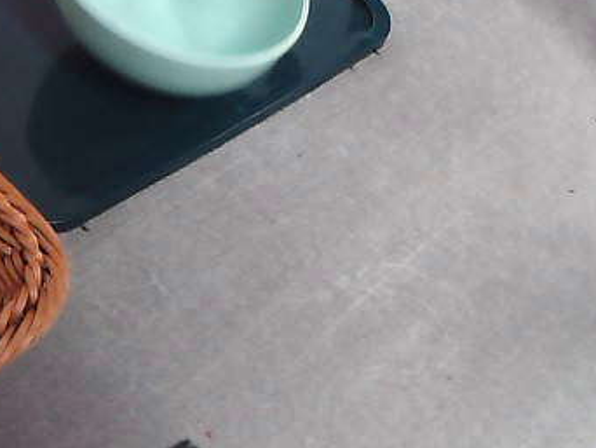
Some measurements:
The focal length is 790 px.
camera range to the spot at pixel (333, 168)	0.438 meters.
direct distance the spot at pixel (46, 438)–the spot at pixel (417, 206)	0.224 meters.
the spot at pixel (182, 258) z distance from camera	0.383 meters.
the spot at pixel (575, 197) range from camera	0.486 meters.
